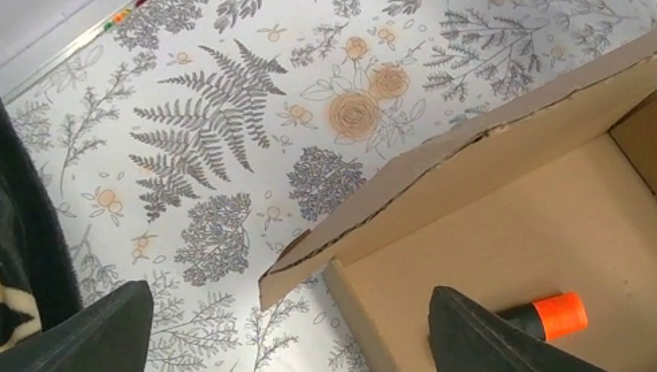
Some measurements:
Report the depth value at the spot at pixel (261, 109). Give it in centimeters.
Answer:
approximately 44.4 cm
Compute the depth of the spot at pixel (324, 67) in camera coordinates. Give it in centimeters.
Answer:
approximately 45.9 cm
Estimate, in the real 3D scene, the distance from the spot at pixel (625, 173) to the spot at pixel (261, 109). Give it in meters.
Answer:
approximately 0.284 m
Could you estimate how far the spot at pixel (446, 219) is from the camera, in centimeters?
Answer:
approximately 43.0 cm
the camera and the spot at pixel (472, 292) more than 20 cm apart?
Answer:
yes
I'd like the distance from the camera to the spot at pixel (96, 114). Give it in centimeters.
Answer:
approximately 43.2 cm
